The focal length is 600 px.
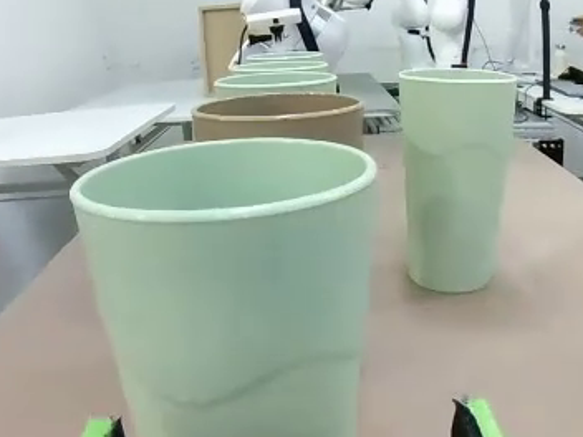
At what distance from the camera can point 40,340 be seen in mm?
397

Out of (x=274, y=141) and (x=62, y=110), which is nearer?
(x=274, y=141)

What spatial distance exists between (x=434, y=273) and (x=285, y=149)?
0.271m

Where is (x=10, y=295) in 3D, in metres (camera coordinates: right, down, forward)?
(-1.078, 0.293, 2.127)

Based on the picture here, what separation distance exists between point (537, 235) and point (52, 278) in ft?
1.486

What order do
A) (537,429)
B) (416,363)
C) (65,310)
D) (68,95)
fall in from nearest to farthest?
(537,429)
(416,363)
(65,310)
(68,95)

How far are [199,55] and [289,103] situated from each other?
11.346 ft

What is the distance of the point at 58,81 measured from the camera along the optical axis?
2700 mm

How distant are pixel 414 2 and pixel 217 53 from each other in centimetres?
96.4

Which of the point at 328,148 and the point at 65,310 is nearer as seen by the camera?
the point at 328,148

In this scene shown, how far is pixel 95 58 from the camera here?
3220mm

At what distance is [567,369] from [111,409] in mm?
276

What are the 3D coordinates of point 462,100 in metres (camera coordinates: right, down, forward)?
(0.116, -0.079, 0.388)

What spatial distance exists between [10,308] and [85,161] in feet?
2.226

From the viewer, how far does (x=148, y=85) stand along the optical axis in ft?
10.802

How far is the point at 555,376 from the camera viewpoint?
1.095 ft

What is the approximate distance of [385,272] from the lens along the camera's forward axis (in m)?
0.489

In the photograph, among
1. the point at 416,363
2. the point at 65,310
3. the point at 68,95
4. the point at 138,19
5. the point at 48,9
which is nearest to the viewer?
the point at 416,363

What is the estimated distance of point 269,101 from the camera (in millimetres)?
342

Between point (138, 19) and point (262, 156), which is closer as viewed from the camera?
point (262, 156)

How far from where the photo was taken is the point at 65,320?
16.70 inches

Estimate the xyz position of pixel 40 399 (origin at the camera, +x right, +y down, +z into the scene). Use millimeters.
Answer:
(-149, 109, 327)

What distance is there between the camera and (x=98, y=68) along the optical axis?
3288 millimetres
